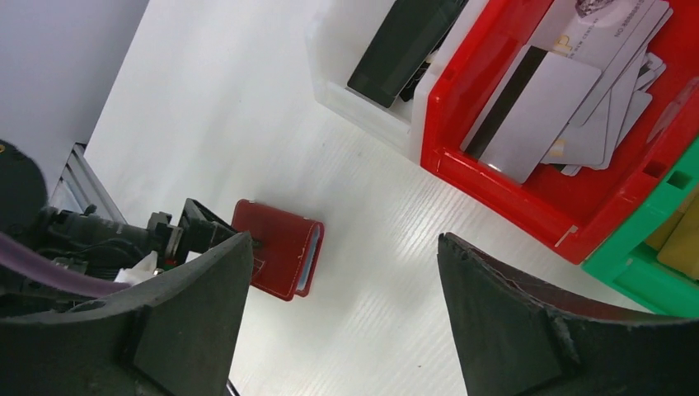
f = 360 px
Give me the depth of the red cover at pixel (283, 231).
(A) 18.1 in (B) 9.1 in (C) 12.9 in (D) 25.5 in
Answer:
(C)
Determine the axial distance between the fingertips and the red plastic bin at pixel (579, 206).
(A) 2.4 in (B) 3.6 in
Answer:
(A)
Am I, at my fingertips, closer than 10 in to the green plastic bin at pixel (622, 264)?
(A) No (B) Yes
Answer:
(B)
Is the red plastic bin at pixel (579, 206) on the gripper's right or left side?
(A) left (B) right
Answer:
(B)
Should you shift left or right to be lined up with the red cover at pixel (283, 231)?
(A) right (B) left
Answer:
(B)
